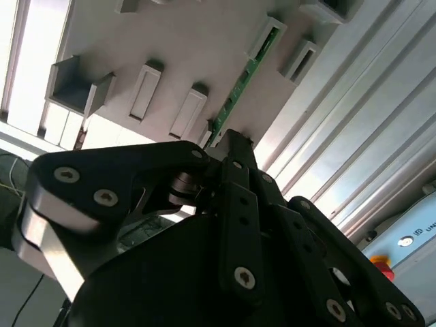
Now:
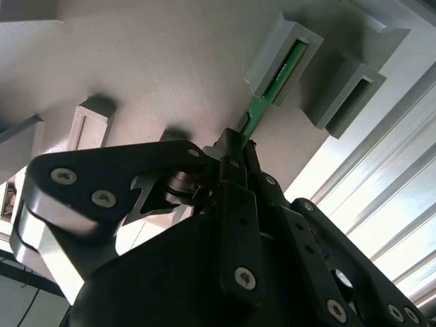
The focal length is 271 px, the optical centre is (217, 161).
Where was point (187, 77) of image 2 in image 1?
[209, 49]
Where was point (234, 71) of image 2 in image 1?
[238, 46]
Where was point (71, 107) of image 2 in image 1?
[135, 67]
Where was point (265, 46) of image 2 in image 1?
[256, 31]
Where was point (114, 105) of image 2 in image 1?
[163, 66]
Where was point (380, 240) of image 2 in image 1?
[333, 167]
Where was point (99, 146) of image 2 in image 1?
[152, 92]
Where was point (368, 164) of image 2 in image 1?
[321, 110]
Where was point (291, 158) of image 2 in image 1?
[272, 104]
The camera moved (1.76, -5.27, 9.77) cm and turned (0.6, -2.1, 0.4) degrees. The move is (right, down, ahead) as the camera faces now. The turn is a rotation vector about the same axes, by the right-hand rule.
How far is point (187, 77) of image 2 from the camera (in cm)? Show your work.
Same point in image 1: (209, 49)
Lens distortion: small
Without the rotation = (209, 49) rotated by (-0.6, 2.1, -0.4) degrees = (218, 52)
Parallax in x = 218 - 187 = 31 px
Pixels from centre = 218 - 217 = 1 px
Depth = (focal length * move right - pixels from centre * move ahead) / parallax = (271 * 1.76 - 1 * 9.77) / 31 = (476.96 - 9.77) / 31 = 467.19 / 31 = 15.1 cm
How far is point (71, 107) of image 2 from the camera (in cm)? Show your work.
Same point in image 1: (135, 67)
Lens distortion: small
Without the rotation = (135, 67) rotated by (-0.6, 2.1, -0.4) degrees = (145, 72)
Parallax in x = 145 - 71 = 74 px
Pixels from centre = 145 - 217 = -72 px
Depth = (focal length * move right - pixels from centre * move ahead) / parallax = (271 * 1.76 - (-72) * 9.77) / 74 = (476.96 - (-703.44)) / 74 = 1180.4 / 74 = 16.0 cm
